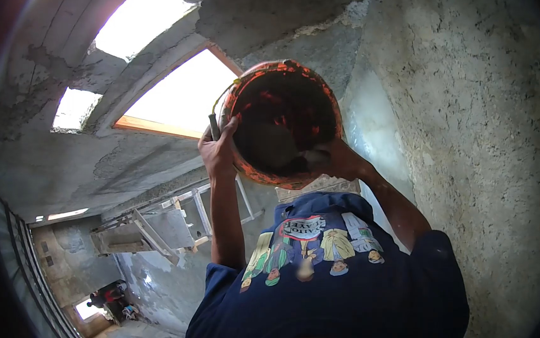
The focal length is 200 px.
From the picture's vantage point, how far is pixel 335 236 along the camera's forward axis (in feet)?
0.99

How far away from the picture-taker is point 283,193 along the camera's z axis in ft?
2.74

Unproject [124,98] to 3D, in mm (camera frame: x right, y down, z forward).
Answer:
(-673, -309, 667)

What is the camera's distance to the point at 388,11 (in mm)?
431

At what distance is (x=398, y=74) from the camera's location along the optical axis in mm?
623

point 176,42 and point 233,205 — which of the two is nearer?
point 233,205

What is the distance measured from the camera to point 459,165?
1.289 feet

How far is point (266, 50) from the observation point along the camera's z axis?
76.8 cm

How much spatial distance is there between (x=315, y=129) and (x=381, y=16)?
579 millimetres

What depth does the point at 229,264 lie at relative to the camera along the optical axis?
379 millimetres

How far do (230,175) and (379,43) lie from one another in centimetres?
85.9

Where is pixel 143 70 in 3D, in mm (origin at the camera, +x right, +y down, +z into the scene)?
(-513, -381, 581)

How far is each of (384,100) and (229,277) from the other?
1.07 metres

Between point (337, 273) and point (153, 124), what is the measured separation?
1317 mm

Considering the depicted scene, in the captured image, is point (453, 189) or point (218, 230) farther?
point (453, 189)

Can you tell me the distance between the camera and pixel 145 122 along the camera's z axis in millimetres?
1026

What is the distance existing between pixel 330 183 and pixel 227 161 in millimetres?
561

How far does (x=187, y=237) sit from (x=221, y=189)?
1.22 m

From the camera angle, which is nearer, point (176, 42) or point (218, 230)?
point (218, 230)

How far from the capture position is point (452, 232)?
0.47 metres

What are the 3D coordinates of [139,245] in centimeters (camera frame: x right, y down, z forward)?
(-120.5, 70.3, 138.3)
